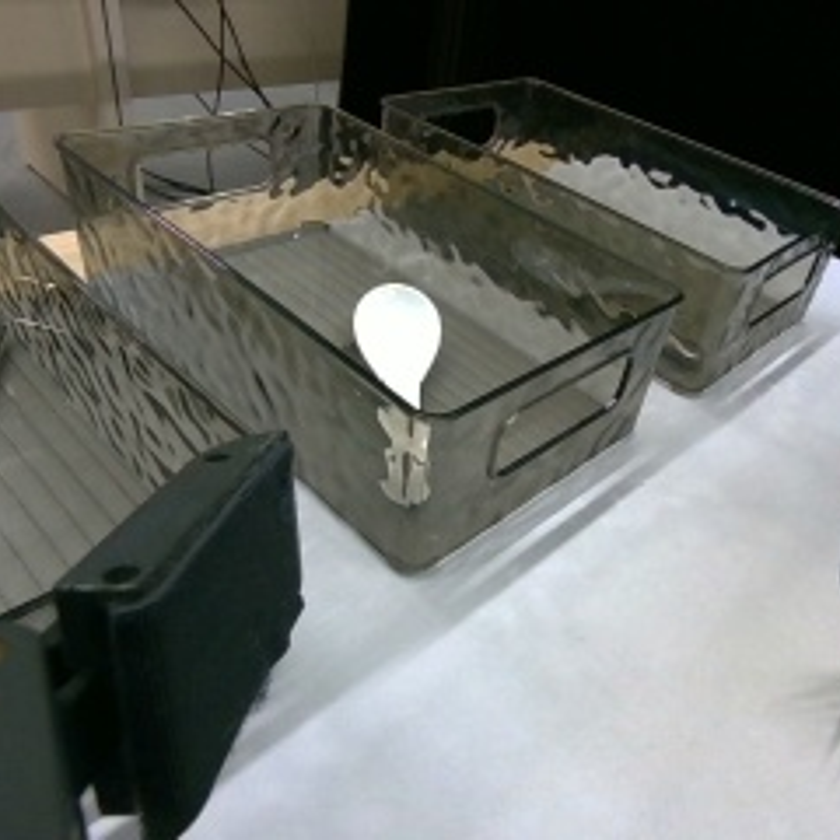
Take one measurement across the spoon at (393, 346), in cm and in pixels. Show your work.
True size ≈ 3.8 cm
Endpoints: (358, 346), (439, 346)
Size in pixels = 439 - 358 = 81 px
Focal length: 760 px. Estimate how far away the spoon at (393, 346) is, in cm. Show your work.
Depth = focal length × true size / size in pixels = 760 × 3.8 / 81 = 35.7 cm
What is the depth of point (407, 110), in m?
0.49
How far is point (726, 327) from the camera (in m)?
0.38
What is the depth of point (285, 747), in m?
0.22
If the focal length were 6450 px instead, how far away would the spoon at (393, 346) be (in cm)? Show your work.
Depth = focal length × true size / size in pixels = 6450 × 3.8 / 81 = 302.6 cm
